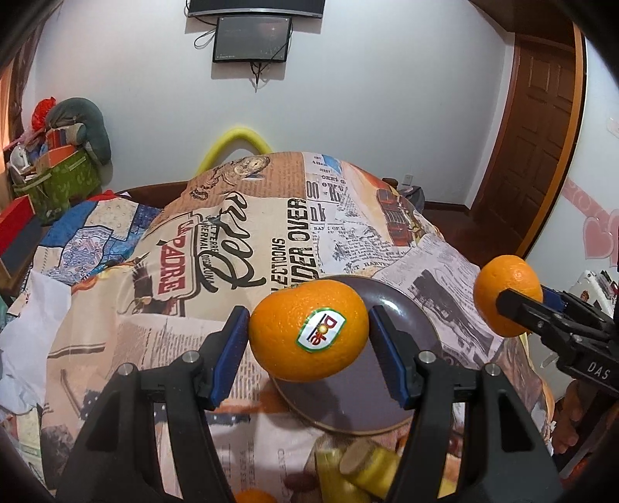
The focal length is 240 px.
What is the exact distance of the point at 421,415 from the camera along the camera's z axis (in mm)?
49

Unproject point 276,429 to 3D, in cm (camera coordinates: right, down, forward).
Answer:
(-3.0, 15.7, 16.3)

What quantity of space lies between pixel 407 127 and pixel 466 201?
1.147m

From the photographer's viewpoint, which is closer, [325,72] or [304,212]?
[304,212]

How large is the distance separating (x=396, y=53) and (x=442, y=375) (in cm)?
171.9

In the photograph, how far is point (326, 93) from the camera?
1.198 metres

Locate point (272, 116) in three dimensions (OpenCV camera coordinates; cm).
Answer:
(-22.0, -77.8, 122.5)

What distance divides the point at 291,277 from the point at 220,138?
1.227m

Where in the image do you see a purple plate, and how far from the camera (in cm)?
(402, 321), 26.9 cm

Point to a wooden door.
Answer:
(530,155)

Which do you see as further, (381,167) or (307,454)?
(381,167)

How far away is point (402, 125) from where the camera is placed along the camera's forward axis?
142.3cm

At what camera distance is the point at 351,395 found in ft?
0.653

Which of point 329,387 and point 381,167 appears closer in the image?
point 329,387

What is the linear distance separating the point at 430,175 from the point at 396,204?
4.928 ft

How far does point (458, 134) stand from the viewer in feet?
5.025

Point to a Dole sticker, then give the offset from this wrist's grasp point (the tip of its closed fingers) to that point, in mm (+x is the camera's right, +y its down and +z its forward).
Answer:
(310, 329), offset (0, -4, -41)

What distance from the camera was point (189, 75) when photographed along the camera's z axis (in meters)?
0.925

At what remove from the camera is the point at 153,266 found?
0.932 ft

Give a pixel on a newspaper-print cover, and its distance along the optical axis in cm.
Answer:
(248, 248), 39.3 cm

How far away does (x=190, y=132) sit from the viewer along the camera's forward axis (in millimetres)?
1143
